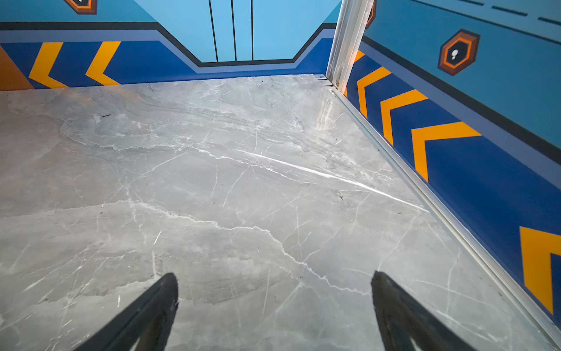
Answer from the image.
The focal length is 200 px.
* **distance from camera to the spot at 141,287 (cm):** 15.2
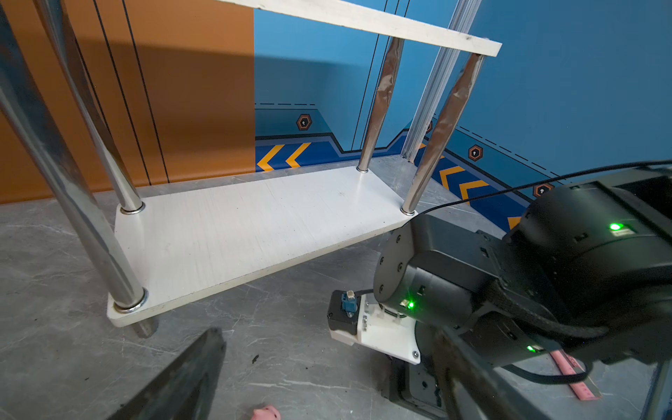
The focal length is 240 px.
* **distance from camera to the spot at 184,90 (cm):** 46.8
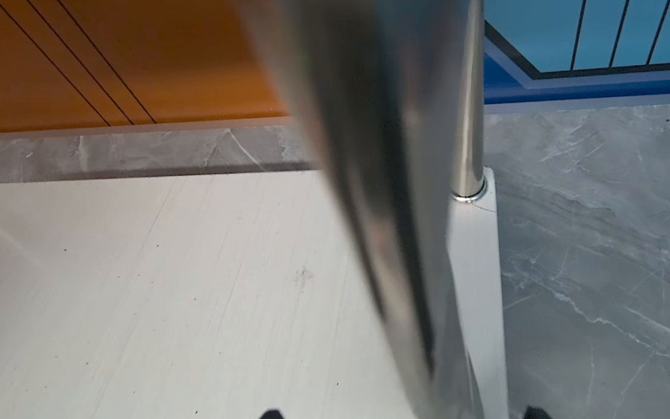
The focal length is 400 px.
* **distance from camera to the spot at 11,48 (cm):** 54.1
